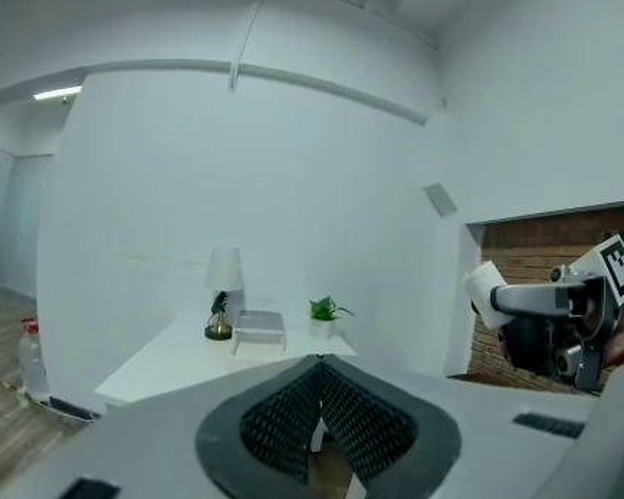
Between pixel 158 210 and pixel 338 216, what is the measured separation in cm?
91.7

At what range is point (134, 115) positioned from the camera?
0.894 m

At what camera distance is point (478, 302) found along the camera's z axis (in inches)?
7.47

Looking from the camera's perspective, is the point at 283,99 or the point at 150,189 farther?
the point at 283,99

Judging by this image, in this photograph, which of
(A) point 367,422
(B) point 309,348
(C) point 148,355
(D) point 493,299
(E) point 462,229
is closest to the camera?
(A) point 367,422

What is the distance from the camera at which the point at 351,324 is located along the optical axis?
1143 mm

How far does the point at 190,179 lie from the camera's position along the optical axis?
971 millimetres

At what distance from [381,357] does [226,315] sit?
2.990 feet

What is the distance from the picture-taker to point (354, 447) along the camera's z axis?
0.071 m

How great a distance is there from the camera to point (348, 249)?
1152 mm

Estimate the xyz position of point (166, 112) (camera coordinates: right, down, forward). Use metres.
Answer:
(-0.794, -0.742, 0.938)

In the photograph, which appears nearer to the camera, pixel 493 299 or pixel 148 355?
pixel 493 299

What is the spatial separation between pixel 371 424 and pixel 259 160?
1.155m

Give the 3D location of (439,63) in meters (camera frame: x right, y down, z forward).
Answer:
(1.058, -1.561, 1.326)

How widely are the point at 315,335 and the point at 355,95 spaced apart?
140.6 cm

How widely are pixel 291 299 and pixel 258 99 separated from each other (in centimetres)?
110.7

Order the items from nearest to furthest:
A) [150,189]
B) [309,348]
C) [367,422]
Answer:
[367,422] < [309,348] < [150,189]

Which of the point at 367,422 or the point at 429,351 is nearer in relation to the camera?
the point at 367,422

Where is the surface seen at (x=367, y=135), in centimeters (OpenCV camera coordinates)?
(33.3, -69.0, 120.6)

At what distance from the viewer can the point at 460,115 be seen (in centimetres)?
118.1

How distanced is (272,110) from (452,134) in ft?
4.036

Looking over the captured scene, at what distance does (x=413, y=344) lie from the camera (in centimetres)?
123.8

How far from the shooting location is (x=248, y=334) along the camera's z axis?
0.802 metres
